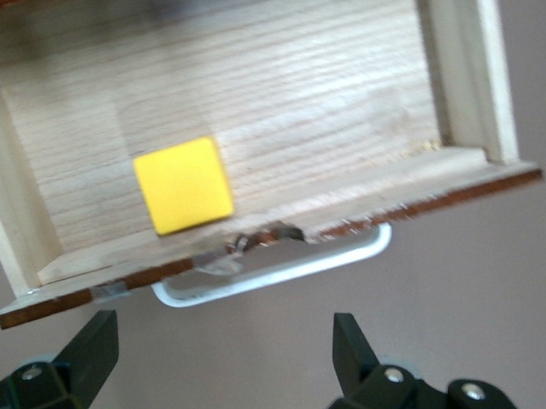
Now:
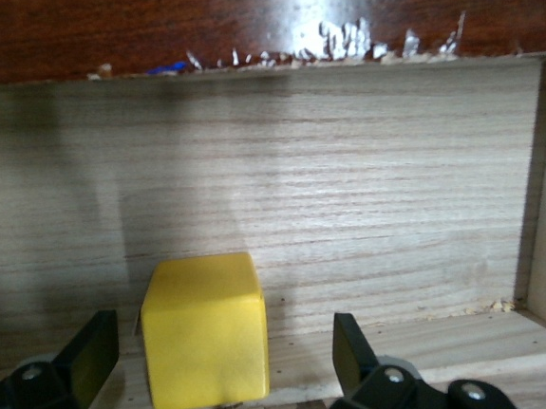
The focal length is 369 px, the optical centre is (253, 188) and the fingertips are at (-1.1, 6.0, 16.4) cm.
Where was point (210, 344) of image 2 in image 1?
[184, 178]
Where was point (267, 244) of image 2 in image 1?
[226, 127]
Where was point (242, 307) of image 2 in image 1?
[200, 147]
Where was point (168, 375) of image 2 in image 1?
[161, 205]
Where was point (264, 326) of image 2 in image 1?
[219, 161]
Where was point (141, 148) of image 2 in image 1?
[123, 74]
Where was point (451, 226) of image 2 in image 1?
[367, 86]
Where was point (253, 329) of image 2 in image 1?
[211, 163]
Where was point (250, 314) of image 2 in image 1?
[207, 151]
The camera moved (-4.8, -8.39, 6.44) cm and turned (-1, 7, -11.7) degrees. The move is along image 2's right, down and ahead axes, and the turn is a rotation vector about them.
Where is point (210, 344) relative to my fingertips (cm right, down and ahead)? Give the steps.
In image 1: (184, 178)
Lens distortion: small
With the camera's turn undone = (184, 178) rotated by (1, -7, 11.7) degrees = (141, 152)
Disparity in y = 152 - 344 = -192 px
Pixels from centre = 152 - 188 = -36 px
Depth = (focal length × move down - pixels from centre × move ahead) / disparity = (369 × (-8.39) - (-36) × 6.44) / (-192) = (-3095.91 - (-231.84)) / (-192) = -2864.07 / (-192) = 14.9 cm
Right of the camera = (x - centre x) × depth / focal length = (210 - 253) × 14.9 / 369 = -1.7 cm
Down from the camera = (y - centre y) × depth / focal length = (344 - 188) × 14.9 / 369 = 6.3 cm
Offset = (right, down, depth) - fingertips = (-1.7, 6.3, 14.9) - (-1.1, 6.0, 16.4) = (-0.6, 0.3, -1.5) cm
Between the fingers? yes
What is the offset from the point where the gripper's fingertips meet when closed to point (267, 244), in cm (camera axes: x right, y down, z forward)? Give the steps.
In image 1: (226, 127)
Lens distortion: small
With the camera's turn undone = (226, 127) rotated by (1, -7, 11.7) degrees = (194, 111)
Disparity in y = 111 - 244 = -133 px
Pixels from centre = 111 - 188 = -77 px
Depth = (focal length × move down - pixels from centre × move ahead) / disparity = (369 × (-8.39) - (-77) × 6.44) / (-133) = (-3095.91 - (-495.88)) / (-133) = -2600.03 / (-133) = 19.5 cm
Right of the camera = (x - centre x) × depth / focal length = (267 - 253) × 19.5 / 369 = 0.7 cm
Down from the camera = (y - centre y) × depth / focal length = (244 - 188) × 19.5 / 369 = 3.0 cm
Offset = (right, down, depth) - fingertips = (0.7, 3.0, 19.5) - (-1.1, 6.0, 16.4) = (1.8, -3.0, 3.1) cm
Between the fingers? no
